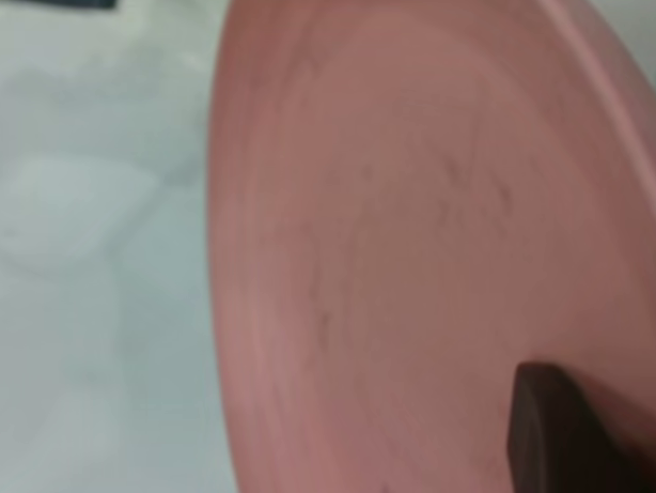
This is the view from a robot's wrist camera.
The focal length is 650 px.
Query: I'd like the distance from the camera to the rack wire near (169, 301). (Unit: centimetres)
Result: no rack wire visible
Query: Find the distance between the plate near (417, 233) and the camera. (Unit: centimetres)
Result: 16.9 cm
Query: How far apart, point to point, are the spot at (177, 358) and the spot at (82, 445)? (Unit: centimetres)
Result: 6.7 cm
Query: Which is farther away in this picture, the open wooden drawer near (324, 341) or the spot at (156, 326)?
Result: not in the image
